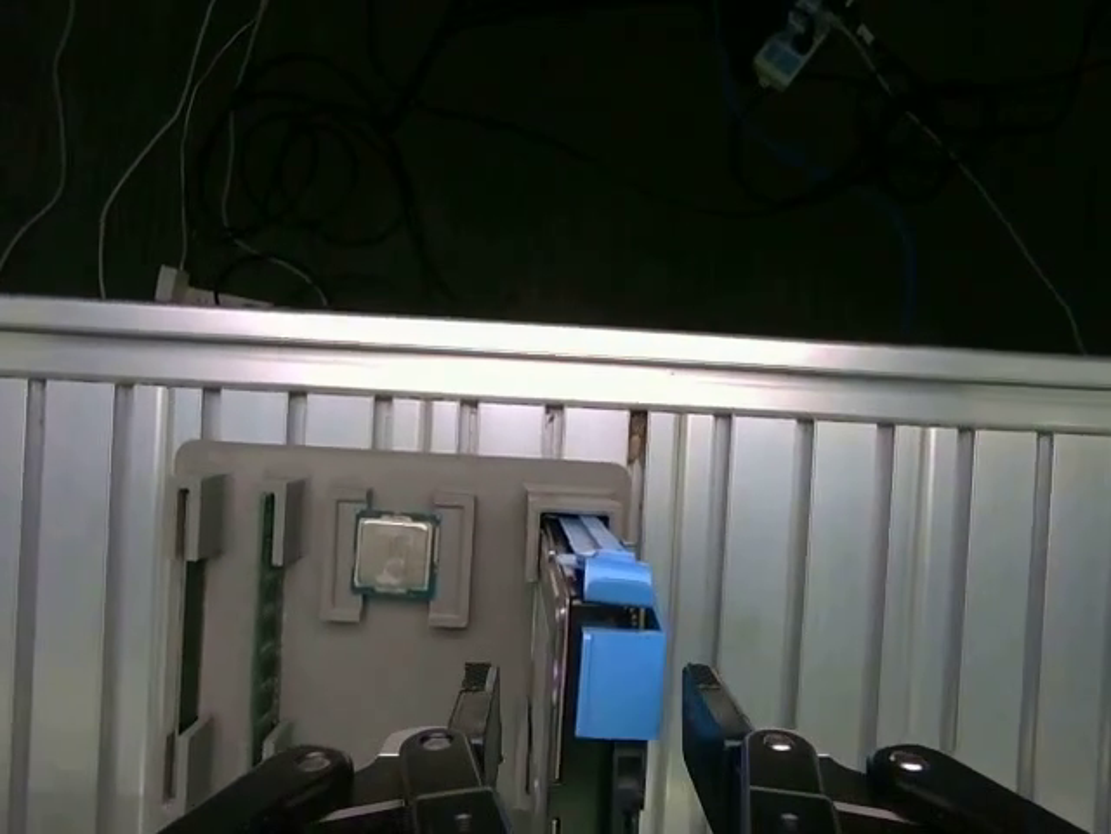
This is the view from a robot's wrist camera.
the processor chip at 394,546 width across ... 3cm
